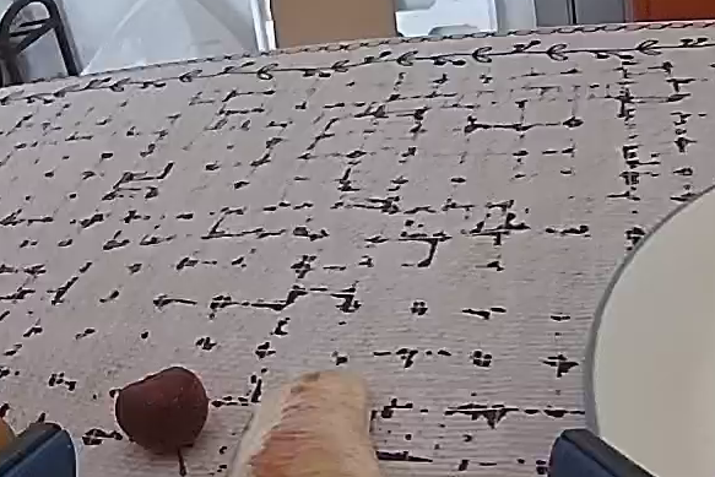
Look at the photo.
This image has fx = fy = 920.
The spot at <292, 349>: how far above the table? approximately 0.0 in
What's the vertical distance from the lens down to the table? approximately 6.8 in
